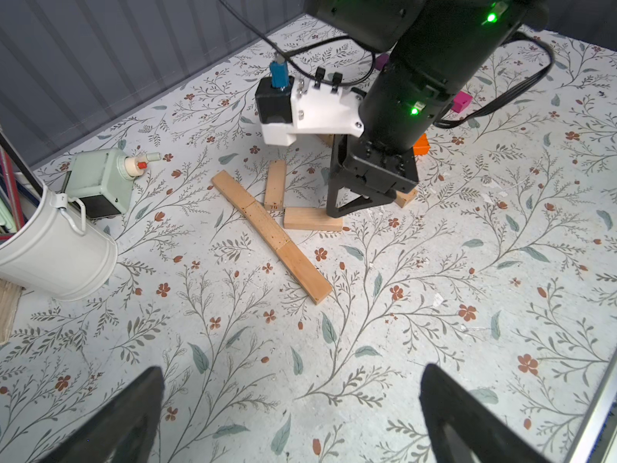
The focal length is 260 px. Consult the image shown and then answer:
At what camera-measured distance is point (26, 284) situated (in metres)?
0.250

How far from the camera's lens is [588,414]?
0.825 feet

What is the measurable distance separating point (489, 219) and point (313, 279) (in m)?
0.237

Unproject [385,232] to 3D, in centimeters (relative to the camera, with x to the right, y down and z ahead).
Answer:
(9.5, 0.2, 33.8)

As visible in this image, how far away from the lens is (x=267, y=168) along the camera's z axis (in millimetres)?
393

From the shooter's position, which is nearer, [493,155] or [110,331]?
[110,331]

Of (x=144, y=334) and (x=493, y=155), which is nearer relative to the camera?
(x=144, y=334)

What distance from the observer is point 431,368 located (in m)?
0.096

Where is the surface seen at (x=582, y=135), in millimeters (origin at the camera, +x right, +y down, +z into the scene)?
(400, -132, 412)

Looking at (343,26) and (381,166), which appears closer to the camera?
(343,26)

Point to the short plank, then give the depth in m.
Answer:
(312, 218), 0.337 m

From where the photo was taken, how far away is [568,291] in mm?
303

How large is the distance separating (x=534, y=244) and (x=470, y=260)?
81 millimetres

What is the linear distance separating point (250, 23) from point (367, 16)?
54.2 centimetres

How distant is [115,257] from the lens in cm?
31.8

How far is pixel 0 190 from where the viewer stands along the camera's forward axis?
0.235m

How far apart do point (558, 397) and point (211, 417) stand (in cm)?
32.4

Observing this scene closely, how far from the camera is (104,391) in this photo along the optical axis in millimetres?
252
